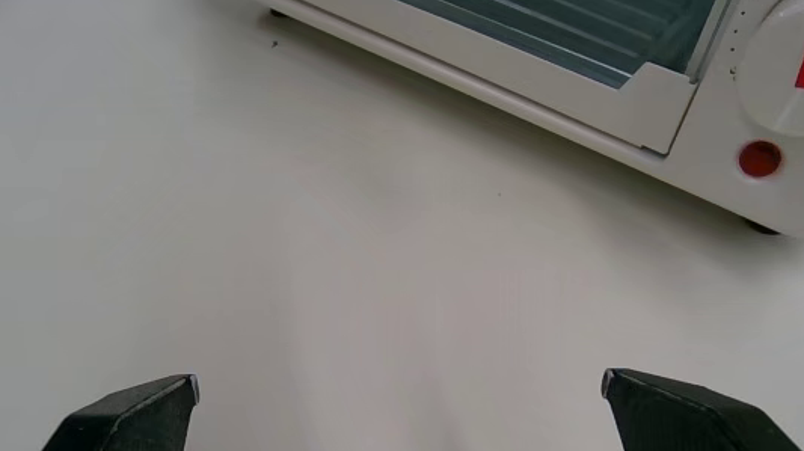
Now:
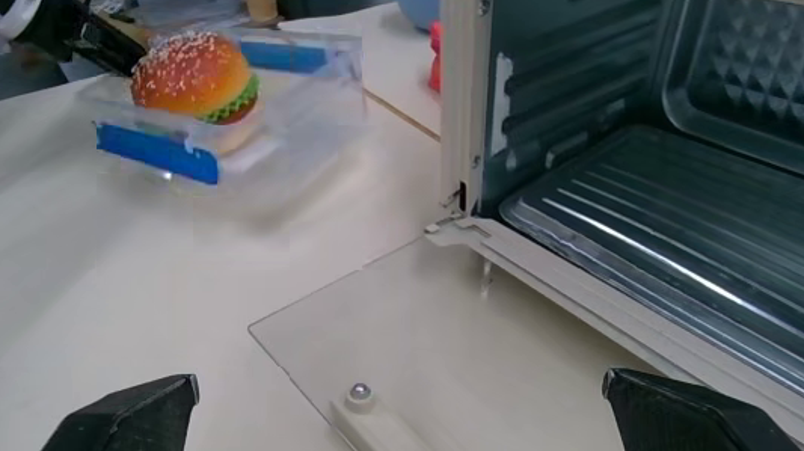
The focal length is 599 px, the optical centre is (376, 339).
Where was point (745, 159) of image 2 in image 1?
out of view
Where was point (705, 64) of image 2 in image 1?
out of view
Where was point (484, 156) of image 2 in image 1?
out of view
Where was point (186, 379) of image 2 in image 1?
on the gripper
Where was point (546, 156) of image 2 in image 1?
out of view
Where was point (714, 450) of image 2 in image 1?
on the gripper
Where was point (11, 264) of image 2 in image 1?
out of view
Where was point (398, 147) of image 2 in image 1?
out of view
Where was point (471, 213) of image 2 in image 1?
out of view
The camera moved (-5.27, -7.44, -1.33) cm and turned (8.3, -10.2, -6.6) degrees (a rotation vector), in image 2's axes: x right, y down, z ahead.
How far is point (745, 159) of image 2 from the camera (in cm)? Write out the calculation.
Match in image 1: out of view, so can't triangulate
Estimated depth ≈ 36.2 cm
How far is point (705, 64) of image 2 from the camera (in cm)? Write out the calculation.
Match in image 1: out of view, so can't triangulate
Estimated depth ≈ 37.7 cm
